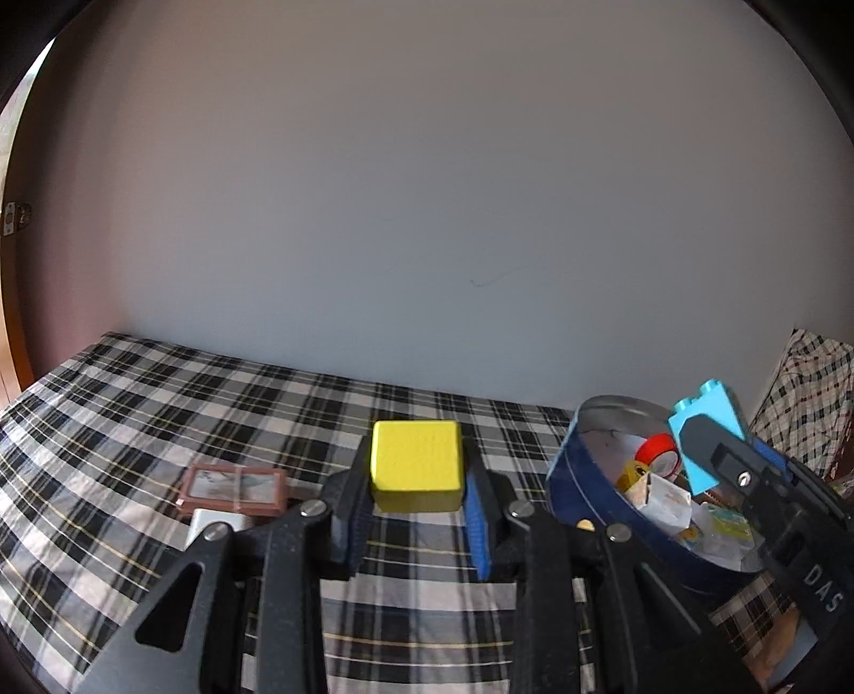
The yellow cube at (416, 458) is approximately 3 centimeters in width.
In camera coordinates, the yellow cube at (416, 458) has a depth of 10 centimeters.
